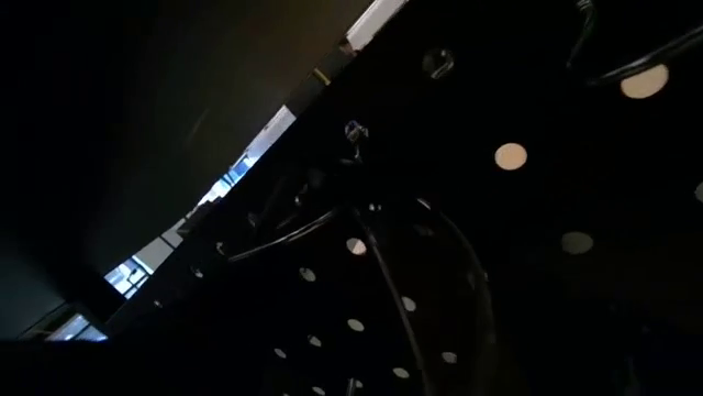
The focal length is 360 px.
farther target (the spot at pixel [211, 232], the spot at pixel [576, 268]): spot at pixel [211, 232]
d(the spot at pixel [419, 226], the spot at pixel [134, 305]) (inches): 8
shallower of the spot at pixel [121, 301] and the spot at pixel [167, 262]: spot at pixel [167, 262]
farther from viewpoint the spot at pixel [419, 226] vs the spot at pixel [134, 305]: spot at pixel [134, 305]
depth reading for the spot at pixel [288, 212] (inches): 5
